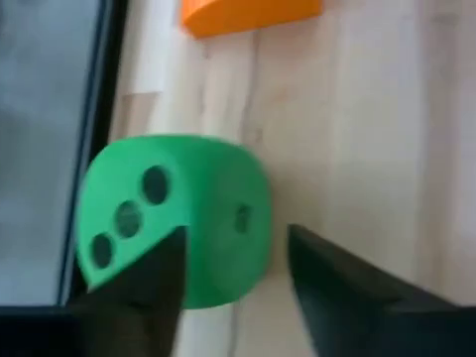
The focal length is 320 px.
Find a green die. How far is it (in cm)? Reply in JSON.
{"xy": [169, 183], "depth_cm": 11.9}
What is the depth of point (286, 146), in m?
0.186
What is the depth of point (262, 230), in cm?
15.5
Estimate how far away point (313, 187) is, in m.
0.175
